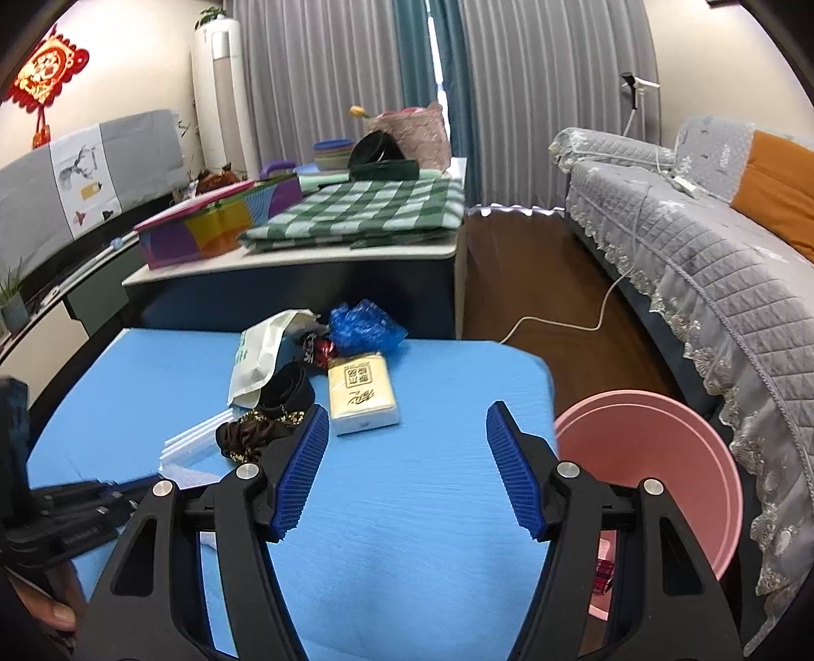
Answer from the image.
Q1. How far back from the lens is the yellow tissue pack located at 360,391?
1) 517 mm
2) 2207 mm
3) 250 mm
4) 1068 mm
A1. 3) 250 mm

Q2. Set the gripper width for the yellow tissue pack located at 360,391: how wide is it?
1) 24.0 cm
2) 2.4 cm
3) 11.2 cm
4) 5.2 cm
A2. 4) 5.2 cm

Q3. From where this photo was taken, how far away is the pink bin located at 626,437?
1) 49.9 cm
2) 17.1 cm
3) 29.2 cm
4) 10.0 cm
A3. 3) 29.2 cm

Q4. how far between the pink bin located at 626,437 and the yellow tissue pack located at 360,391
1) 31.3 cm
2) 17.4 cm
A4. 1) 31.3 cm

